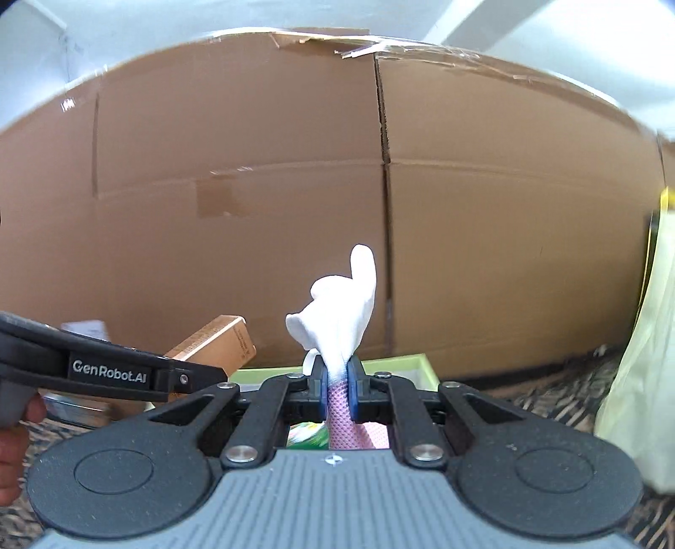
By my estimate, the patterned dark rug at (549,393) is 35 cm from the camera.
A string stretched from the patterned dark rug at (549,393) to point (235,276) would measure 45 cm.
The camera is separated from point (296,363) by 37 cm.
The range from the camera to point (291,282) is 34 cm.
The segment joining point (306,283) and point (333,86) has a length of 22 cm.
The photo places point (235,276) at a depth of 34 cm.
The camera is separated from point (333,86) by 30 cm.
